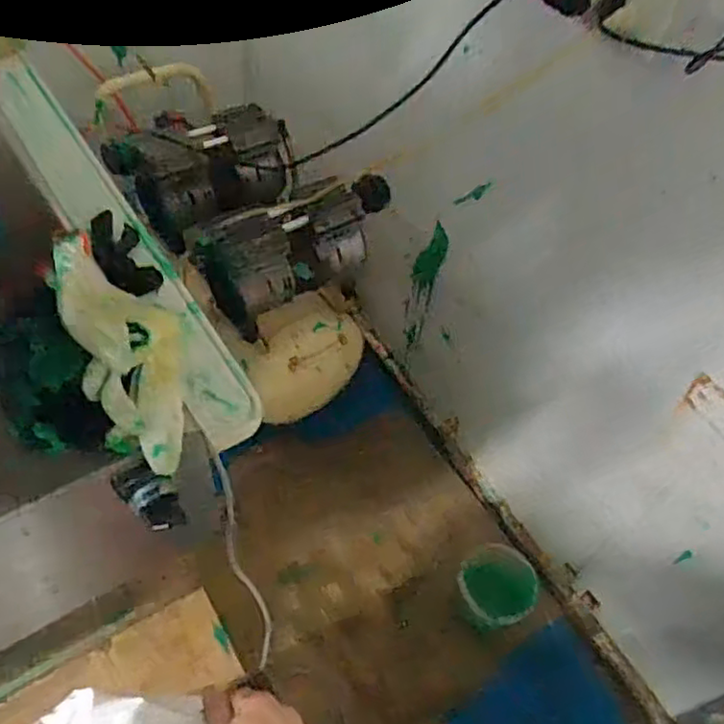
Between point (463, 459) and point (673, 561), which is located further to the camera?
point (463, 459)

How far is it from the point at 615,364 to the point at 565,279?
149mm

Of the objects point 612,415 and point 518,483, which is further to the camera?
point 518,483

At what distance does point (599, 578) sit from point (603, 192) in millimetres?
684

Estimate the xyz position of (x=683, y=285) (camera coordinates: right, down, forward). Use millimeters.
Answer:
(382, -91, 784)

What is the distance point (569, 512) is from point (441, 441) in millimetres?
309

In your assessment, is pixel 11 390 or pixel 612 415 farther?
pixel 612 415

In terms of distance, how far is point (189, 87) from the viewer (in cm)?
135.0

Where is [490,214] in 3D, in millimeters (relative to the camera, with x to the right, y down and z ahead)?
(205, -236, 1058)

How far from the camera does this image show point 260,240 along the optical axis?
104.6 centimetres

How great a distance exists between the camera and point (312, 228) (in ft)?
3.54

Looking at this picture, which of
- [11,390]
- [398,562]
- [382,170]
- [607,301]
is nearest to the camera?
[11,390]

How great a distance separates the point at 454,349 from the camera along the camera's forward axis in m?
1.30

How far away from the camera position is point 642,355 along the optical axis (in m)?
0.90

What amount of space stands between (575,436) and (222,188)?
0.75m

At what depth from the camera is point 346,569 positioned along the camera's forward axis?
4.211 feet

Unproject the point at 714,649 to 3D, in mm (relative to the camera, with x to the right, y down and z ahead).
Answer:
(508, 414, 947)

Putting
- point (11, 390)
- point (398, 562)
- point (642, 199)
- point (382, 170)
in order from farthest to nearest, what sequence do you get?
point (398, 562) > point (382, 170) > point (642, 199) > point (11, 390)

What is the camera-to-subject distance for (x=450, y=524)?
4.281 ft

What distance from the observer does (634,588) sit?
107.9 cm

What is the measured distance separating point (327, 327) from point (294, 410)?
16.5cm

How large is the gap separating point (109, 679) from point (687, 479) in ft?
2.78

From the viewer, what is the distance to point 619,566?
3.574ft
